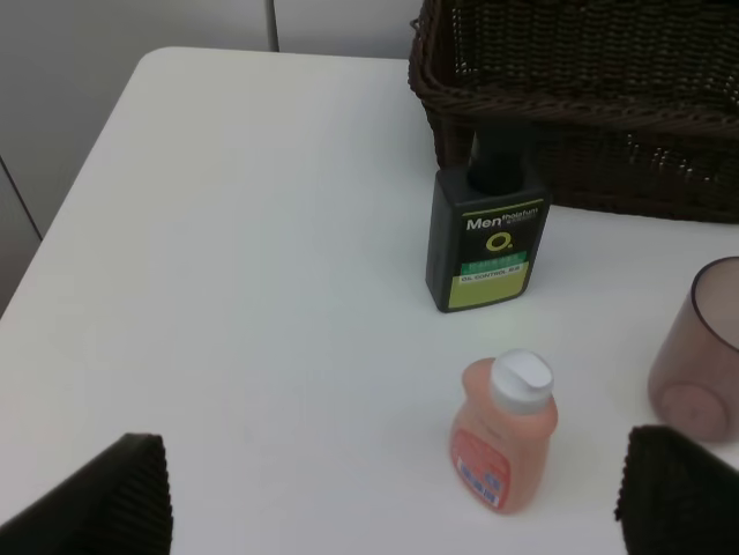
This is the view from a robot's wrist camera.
Prompt: Let me check the distance from the pink white-capped bottle at <505, 437> to pixel <574, 326>. I need it in cm.
Response: 16.9 centimeters.

Prompt: Work out how far pixel <381, 264> is from pixel <124, 370>. I need it in cm.
Response: 20.8 centimeters.

Prompt: Report the depth value at the pink white-capped bottle at <505, 437>. I need it in cm.
Response: 38.1 centimeters.

Prompt: How far does the camera sit from pixel <365, 288> in cm?
Response: 54.4 centimeters.

Prompt: Say the depth of pixel <381, 264>. I need it in cm.
Response: 56.1 centimeters.

Prompt: Q: distance between pixel <345, 451> and pixel <365, 288> in cm?
Response: 13.7 centimeters.

